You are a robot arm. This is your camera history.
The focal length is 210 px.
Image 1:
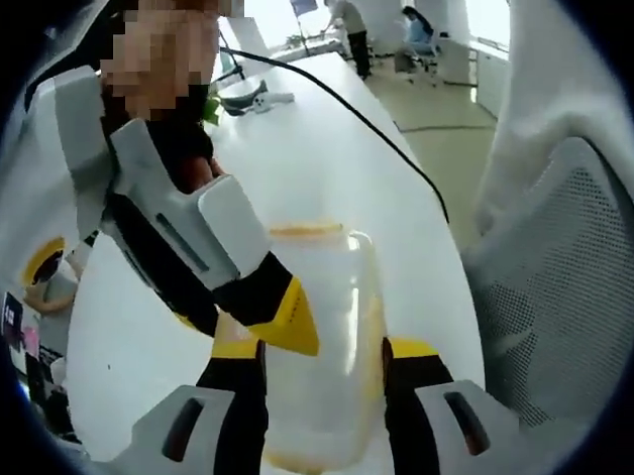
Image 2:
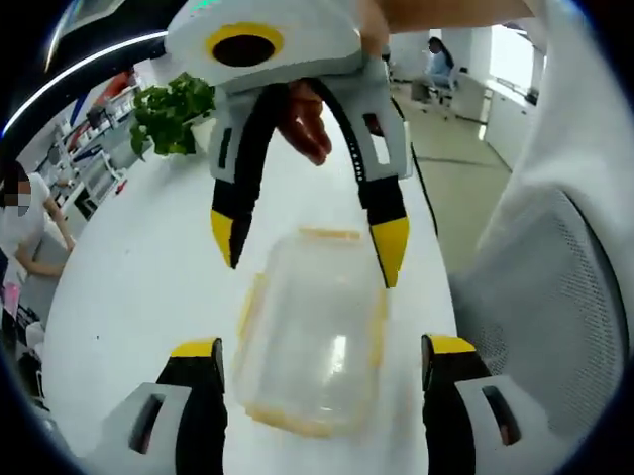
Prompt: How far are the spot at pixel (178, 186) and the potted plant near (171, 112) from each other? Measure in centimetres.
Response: I get 20.0 centimeters.

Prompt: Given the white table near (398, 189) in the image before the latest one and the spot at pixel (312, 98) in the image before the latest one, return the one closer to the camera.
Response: The white table near (398, 189) in the image before the latest one is nearer.

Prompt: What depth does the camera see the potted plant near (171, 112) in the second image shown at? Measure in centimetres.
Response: 36.4 centimeters from the camera.

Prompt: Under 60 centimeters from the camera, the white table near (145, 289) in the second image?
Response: Yes.

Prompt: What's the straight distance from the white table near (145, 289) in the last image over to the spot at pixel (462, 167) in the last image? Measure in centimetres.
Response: It comes to 225.8 centimeters.

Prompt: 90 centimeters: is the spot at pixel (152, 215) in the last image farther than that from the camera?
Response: No.

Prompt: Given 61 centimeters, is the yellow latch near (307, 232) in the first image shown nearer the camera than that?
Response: Yes.

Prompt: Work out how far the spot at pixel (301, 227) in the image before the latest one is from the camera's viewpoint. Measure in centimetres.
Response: It's about 26.6 centimeters away.

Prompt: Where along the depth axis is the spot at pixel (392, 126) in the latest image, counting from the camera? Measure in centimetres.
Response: Approximately 8.2 centimeters.

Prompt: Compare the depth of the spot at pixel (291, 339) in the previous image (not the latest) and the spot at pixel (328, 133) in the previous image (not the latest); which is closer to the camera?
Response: It looks like the spot at pixel (291, 339) in the previous image (not the latest) is nearer.

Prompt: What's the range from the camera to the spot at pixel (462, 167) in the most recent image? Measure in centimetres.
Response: It's 159.8 centimeters away.

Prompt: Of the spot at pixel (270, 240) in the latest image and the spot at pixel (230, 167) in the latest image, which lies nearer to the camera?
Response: The spot at pixel (230, 167) in the latest image is closer.

